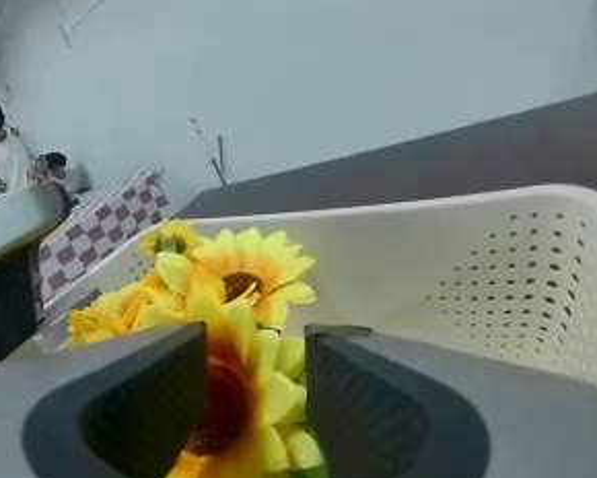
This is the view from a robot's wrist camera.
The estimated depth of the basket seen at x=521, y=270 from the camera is 0.5 feet.
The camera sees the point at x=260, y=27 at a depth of 4.9 feet.
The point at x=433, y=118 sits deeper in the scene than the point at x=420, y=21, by 0.9 feet.
